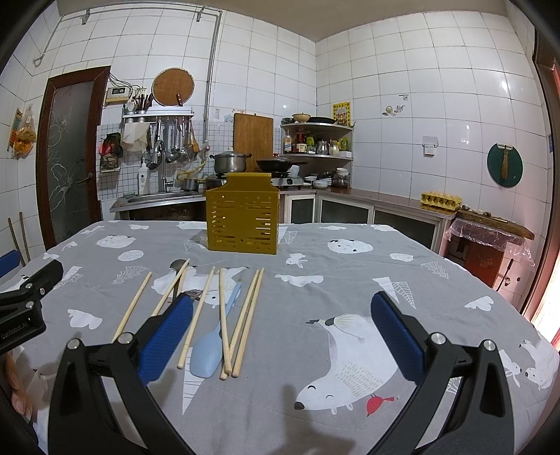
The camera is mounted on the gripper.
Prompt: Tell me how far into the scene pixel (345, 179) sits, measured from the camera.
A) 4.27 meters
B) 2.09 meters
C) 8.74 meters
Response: B)

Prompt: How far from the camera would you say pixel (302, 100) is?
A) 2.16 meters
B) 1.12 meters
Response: A)

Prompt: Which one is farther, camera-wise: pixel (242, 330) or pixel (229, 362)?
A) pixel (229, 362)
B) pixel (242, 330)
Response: B)

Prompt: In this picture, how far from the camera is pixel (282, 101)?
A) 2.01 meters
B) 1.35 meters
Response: A)

